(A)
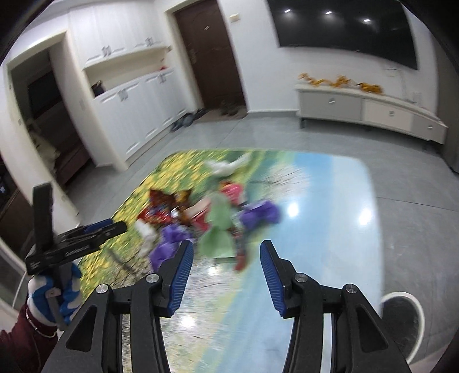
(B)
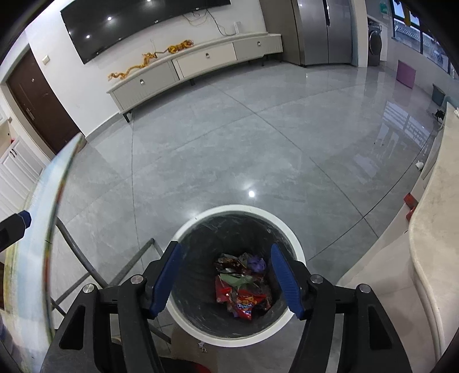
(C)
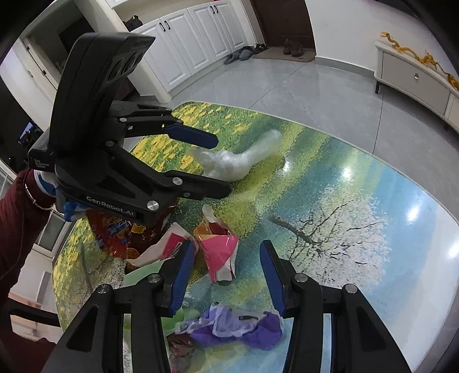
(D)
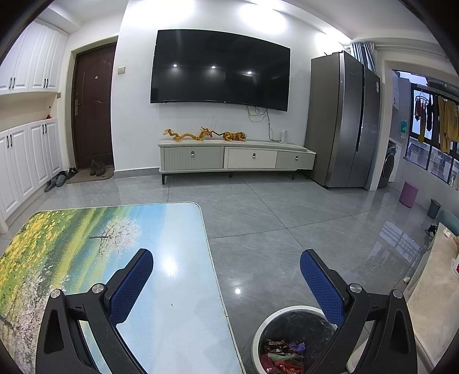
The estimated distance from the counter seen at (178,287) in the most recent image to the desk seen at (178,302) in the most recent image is 1.0in.
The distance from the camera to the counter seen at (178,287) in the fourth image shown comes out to 9.0in.
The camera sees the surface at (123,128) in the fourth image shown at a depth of 63.2in.
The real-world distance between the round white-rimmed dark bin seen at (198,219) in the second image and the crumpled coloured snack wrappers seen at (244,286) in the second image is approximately 7.5in.
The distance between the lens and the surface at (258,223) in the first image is 11.0in.
